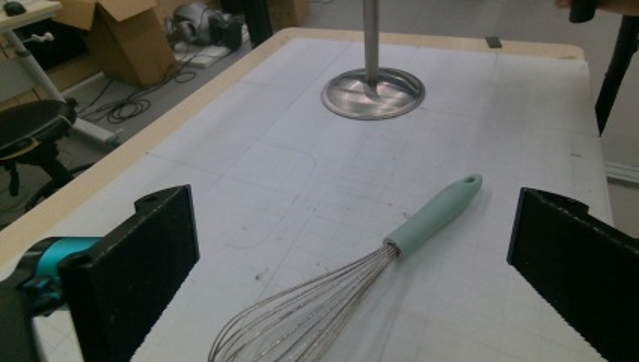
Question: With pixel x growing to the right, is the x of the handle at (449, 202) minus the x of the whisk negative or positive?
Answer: positive

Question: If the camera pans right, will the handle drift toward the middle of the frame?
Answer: yes

